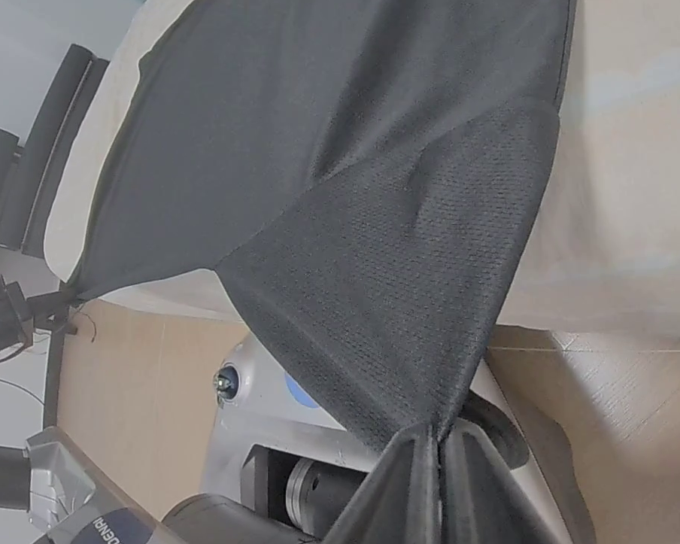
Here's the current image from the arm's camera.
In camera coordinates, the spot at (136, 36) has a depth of 0.829 meters.
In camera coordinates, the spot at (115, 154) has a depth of 0.516 meters.
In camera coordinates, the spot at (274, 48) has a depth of 0.291 meters.
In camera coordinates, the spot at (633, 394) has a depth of 0.389 meters.
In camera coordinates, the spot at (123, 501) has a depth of 0.304 meters.
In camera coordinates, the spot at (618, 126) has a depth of 0.115 meters.
